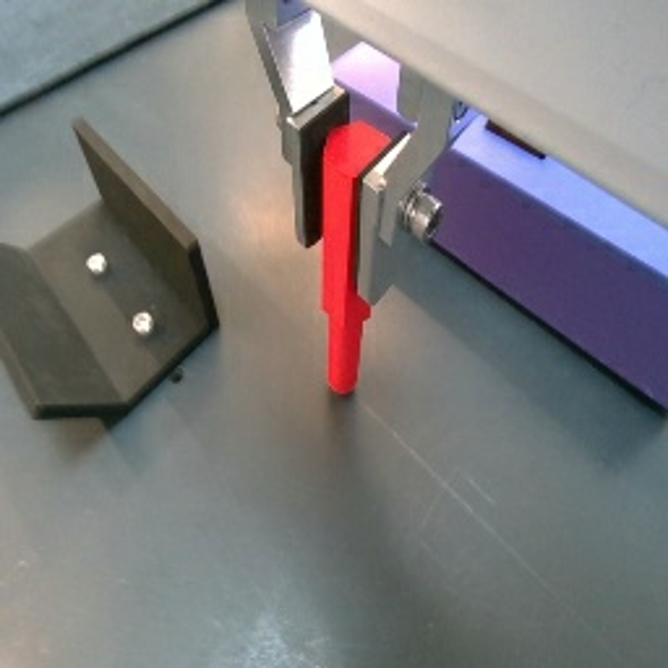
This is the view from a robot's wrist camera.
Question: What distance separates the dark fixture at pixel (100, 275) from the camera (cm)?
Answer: The depth is 23.6 cm.

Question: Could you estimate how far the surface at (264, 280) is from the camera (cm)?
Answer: About 24.0 cm from the camera.

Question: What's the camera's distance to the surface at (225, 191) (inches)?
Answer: It's 11.0 in away.

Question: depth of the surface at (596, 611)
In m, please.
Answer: I'd say 0.156 m.

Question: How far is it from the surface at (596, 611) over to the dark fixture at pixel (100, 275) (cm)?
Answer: roughly 27.1 cm

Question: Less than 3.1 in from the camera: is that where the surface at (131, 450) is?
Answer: No.

